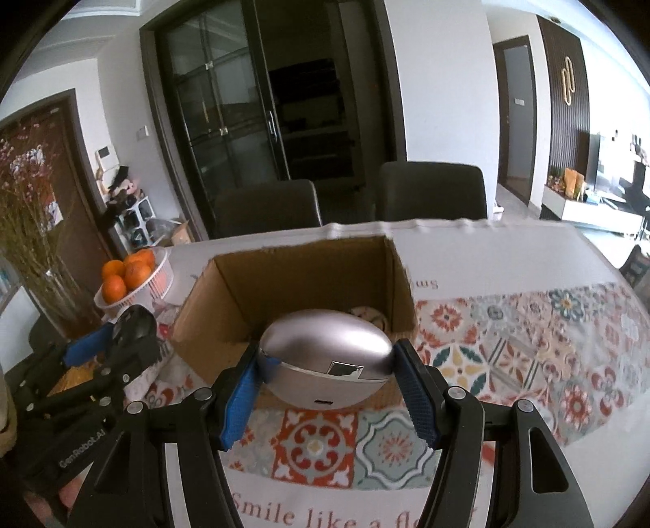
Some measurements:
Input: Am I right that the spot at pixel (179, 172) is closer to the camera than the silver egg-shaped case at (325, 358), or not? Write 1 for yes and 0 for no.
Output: 0
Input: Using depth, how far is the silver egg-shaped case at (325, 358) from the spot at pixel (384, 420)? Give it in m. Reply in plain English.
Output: The silver egg-shaped case at (325, 358) and the spot at pixel (384, 420) sit about 0.226 meters from each other.
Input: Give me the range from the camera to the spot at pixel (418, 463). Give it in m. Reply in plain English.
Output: From the viewpoint of this photo, the spot at pixel (418, 463) is 0.208 meters away.
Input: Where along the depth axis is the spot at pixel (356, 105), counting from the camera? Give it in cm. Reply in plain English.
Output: In this image, the depth of the spot at pixel (356, 105) is roughly 126.0 centimeters.
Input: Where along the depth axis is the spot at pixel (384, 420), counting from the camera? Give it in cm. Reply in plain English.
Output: From the viewpoint of this photo, the spot at pixel (384, 420) is 25.9 centimeters away.
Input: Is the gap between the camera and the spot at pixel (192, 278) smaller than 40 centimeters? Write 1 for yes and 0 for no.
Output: 0
